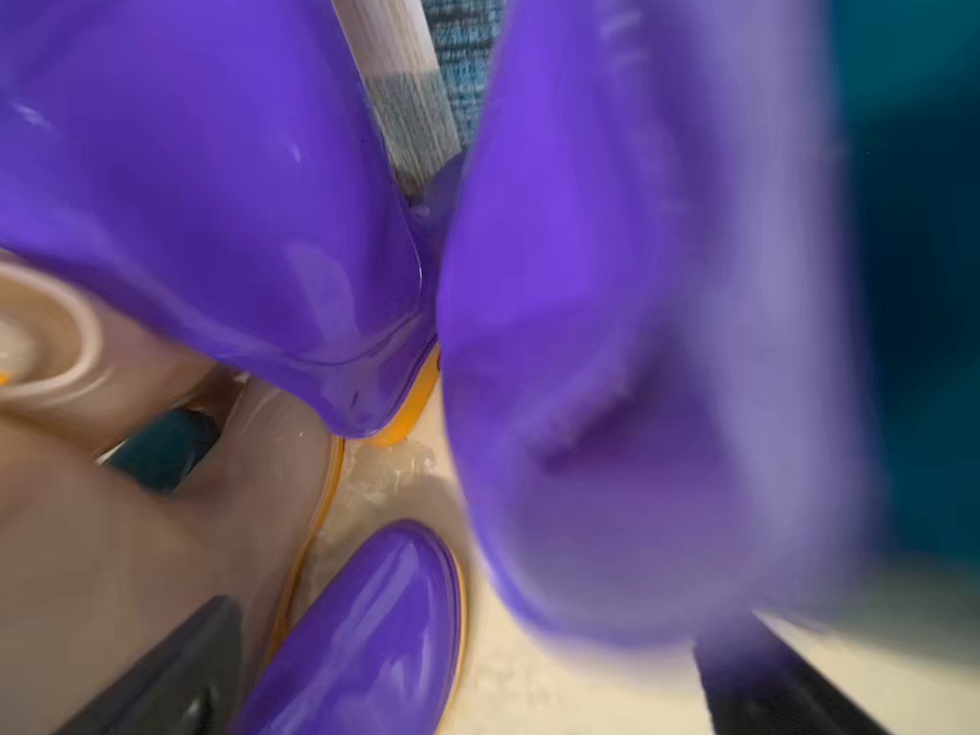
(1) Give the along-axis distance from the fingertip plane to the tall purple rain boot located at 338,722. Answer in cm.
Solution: 7.1 cm
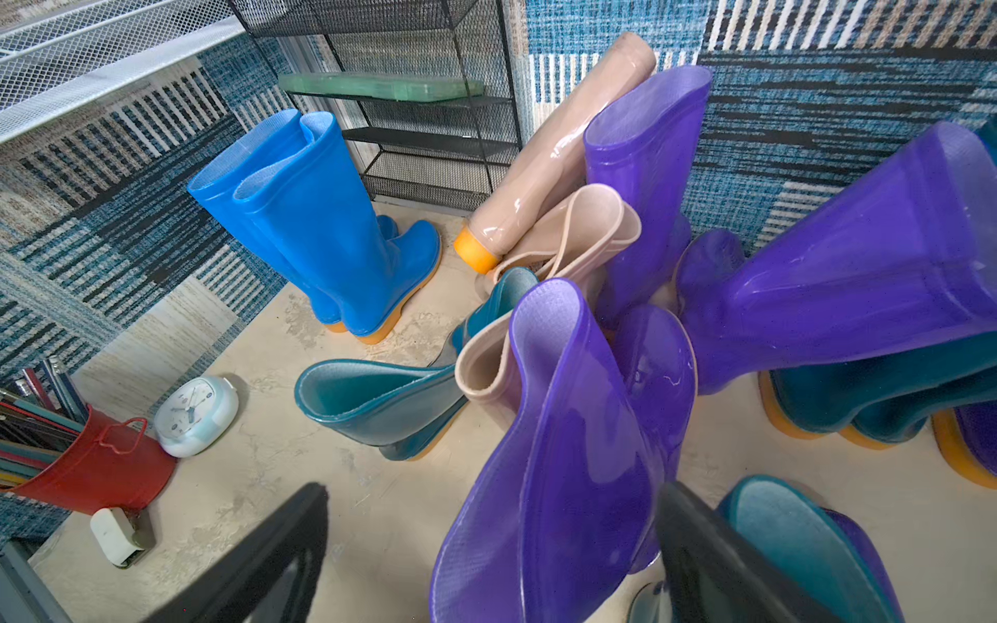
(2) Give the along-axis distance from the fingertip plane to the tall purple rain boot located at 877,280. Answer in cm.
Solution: 15.3 cm
